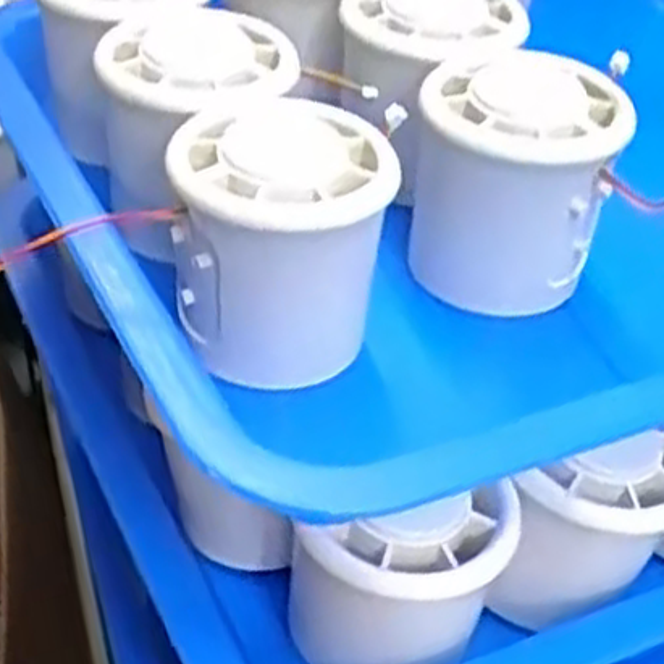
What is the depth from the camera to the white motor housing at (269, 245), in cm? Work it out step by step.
Edge pixels: (282, 97), (282, 390)
Real span parallel to the image plane ≈ 7.7 cm
Span in pixels = 390 − 97 = 293 px
Focal length ≈ 1140 px
Distance from the camera = focal length × real span / span in pixels = 1140 × 7.7 / 293 = 30.0 cm
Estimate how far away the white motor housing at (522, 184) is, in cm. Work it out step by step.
Edge pixels: (522, 49), (522, 316)
Real span parallel to the image plane ≈ 7.7 cm
Span in pixels = 316 − 49 = 267 px
Distance from the camera = focal length × real span / span in pixels = 1140 × 7.7 / 267 = 32.9 cm
